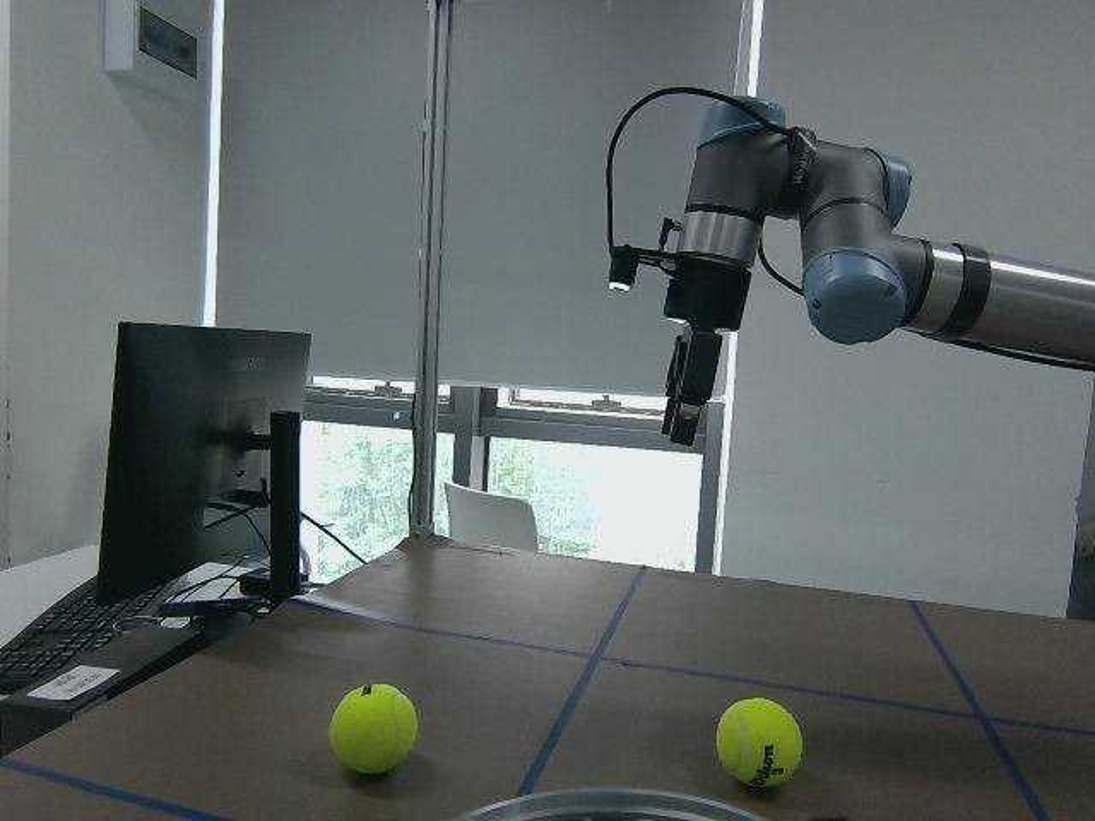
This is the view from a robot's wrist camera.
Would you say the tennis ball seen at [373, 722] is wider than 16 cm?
no
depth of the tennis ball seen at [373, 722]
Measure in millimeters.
617 mm
